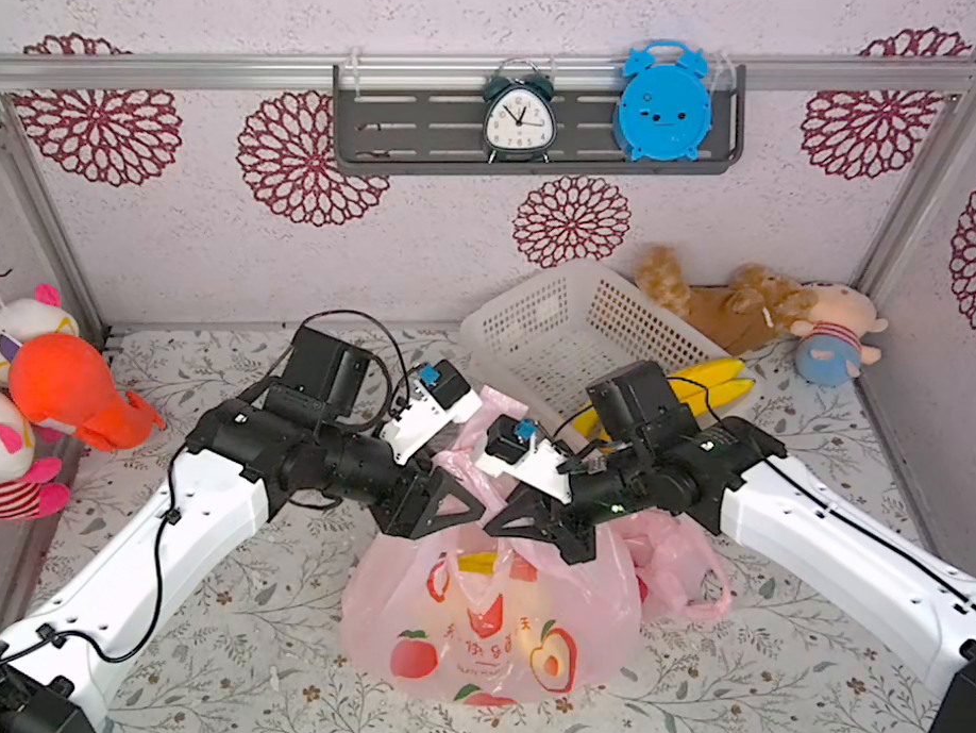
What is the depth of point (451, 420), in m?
0.678
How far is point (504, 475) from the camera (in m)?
0.689
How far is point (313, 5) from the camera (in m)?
0.903
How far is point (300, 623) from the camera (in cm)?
93.5
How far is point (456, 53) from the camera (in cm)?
94.7
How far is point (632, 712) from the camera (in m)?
0.869
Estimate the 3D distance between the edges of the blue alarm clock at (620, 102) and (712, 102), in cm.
10.7
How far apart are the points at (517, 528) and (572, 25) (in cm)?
59.0
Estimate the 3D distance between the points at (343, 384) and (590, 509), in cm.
24.2
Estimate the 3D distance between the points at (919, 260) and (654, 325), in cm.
37.9
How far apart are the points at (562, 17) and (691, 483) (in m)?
0.605
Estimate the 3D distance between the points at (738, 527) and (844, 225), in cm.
76.5
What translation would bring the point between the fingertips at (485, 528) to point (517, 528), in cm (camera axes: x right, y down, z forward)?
3.0, -0.2, -1.1
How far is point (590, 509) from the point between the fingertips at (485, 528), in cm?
12.1
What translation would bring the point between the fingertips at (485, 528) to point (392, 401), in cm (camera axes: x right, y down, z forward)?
-8.5, -12.3, -9.4
